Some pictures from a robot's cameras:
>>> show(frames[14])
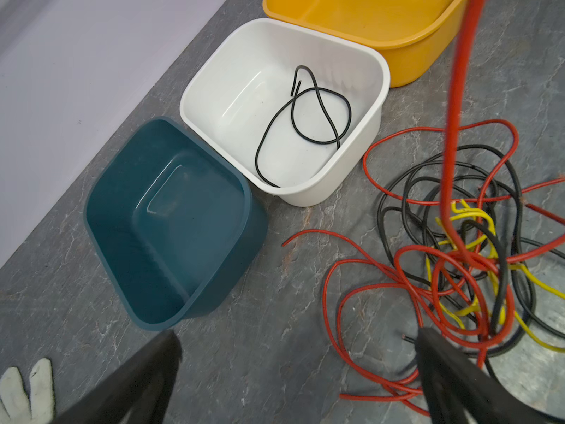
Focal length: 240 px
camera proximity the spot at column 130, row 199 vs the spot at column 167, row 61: spot at column 130, row 199
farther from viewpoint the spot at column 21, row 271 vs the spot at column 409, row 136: spot at column 21, row 271
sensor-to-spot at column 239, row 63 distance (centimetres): 34.5
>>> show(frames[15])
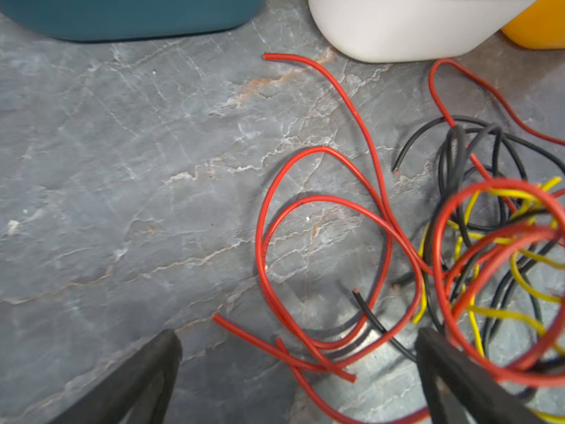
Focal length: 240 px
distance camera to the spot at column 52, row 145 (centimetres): 11.7
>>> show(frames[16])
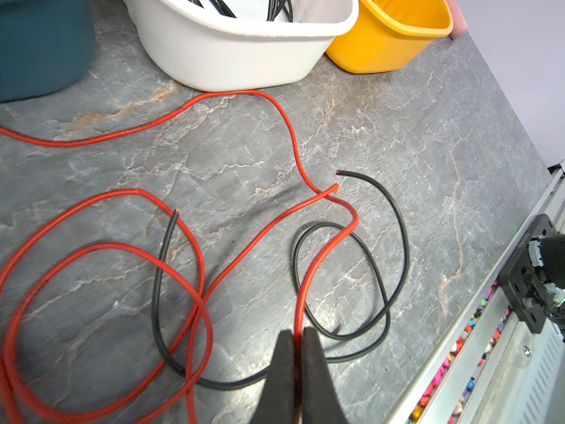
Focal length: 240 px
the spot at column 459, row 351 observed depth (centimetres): 21.8
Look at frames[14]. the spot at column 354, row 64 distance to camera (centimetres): 24.5
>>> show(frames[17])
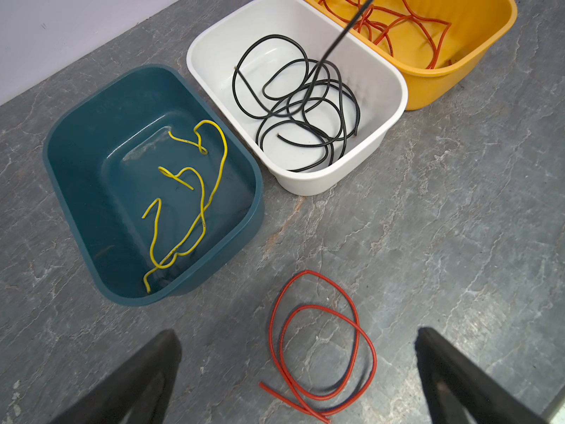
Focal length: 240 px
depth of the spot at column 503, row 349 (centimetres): 20.0
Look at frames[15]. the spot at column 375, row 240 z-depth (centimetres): 14.0
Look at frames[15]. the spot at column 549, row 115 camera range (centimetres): 19.1
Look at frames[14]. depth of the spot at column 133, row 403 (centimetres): 7.4
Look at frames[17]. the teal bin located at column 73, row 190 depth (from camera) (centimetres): 25.6
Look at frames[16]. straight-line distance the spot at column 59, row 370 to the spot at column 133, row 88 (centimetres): 15.0
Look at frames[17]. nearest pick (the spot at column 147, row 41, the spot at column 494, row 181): spot at column 494, row 181
